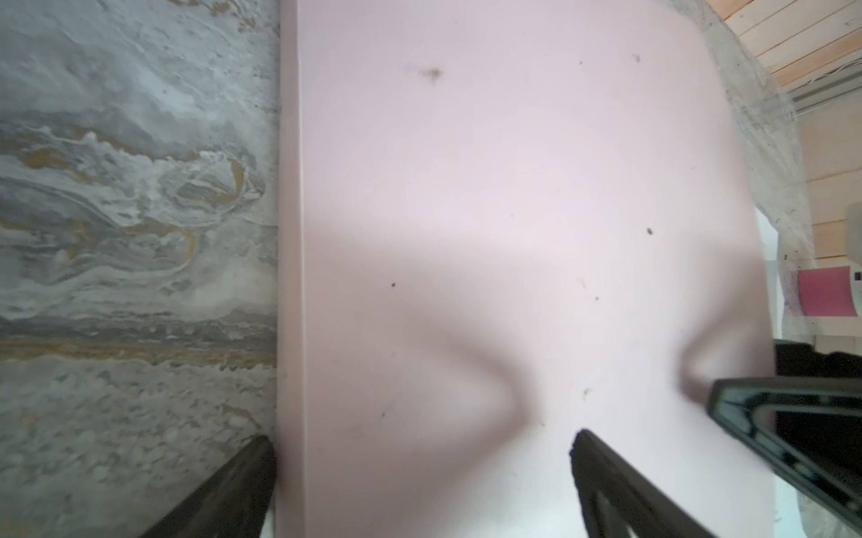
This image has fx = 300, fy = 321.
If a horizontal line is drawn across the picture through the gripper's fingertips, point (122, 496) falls below it.
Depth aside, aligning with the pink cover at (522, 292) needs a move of 3.8 cm right and 3.3 cm up.
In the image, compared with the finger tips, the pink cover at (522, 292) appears higher.
